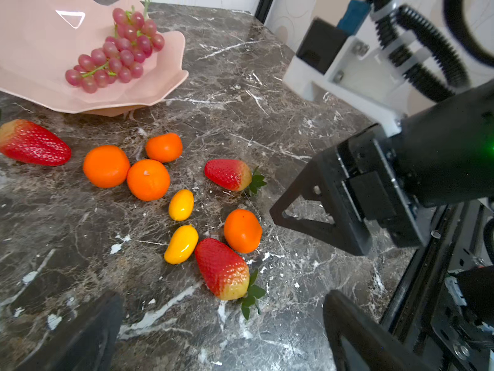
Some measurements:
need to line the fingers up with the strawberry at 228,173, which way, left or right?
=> right
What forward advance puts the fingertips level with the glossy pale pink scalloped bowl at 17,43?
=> Looks like 24.5 cm.
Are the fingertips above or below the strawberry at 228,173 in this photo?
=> The fingertips appear below the strawberry at 228,173 in the photo.
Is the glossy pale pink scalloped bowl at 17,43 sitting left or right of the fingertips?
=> The answer is left.
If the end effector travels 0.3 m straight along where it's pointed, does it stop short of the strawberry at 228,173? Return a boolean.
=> False
